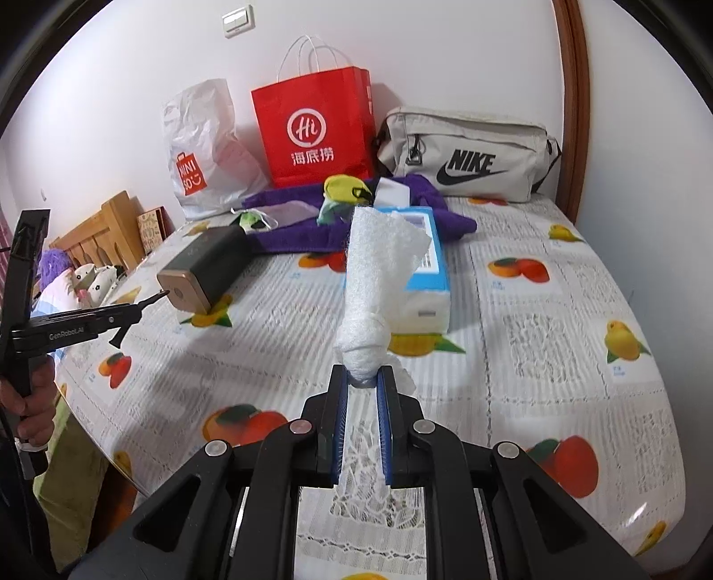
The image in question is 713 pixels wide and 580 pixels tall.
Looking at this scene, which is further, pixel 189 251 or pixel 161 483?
pixel 189 251

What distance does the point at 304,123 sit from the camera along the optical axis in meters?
0.46

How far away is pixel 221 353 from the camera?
25.8cm

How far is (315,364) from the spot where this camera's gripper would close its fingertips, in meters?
0.12

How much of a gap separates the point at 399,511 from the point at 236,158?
65.5 centimetres

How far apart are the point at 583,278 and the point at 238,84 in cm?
84.5

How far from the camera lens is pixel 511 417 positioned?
0.17 metres

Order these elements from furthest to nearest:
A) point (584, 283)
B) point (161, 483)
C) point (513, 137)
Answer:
point (513, 137)
point (584, 283)
point (161, 483)

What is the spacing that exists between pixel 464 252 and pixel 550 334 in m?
0.16

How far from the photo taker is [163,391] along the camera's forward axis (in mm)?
224

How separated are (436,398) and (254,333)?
193mm

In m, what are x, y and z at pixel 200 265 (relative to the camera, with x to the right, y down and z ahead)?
(-0.195, -0.046, 0.287)

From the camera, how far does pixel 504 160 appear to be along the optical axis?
420 millimetres

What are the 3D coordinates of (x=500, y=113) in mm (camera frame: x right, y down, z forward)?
(322, -444, 468)

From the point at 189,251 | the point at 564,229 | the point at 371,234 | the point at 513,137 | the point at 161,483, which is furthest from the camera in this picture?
the point at 513,137

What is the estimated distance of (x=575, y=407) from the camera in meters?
0.17

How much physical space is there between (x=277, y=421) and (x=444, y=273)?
18.5 cm

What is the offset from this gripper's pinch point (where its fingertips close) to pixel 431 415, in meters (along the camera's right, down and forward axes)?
(0.050, 0.046, 0.059)

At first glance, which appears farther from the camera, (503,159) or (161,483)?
(503,159)

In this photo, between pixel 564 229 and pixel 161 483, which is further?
pixel 564 229

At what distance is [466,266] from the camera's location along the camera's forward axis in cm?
31.9

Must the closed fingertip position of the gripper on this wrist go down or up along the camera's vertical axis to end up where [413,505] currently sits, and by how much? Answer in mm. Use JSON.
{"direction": "down", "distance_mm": 93}

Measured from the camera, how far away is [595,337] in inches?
8.29

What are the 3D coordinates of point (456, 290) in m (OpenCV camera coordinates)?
(0.103, -0.015, 0.290)

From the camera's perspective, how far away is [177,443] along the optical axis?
0.18 metres

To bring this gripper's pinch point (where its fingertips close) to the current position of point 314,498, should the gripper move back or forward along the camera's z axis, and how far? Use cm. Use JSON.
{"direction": "forward", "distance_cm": 1.9}

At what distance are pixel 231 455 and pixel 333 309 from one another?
0.23m
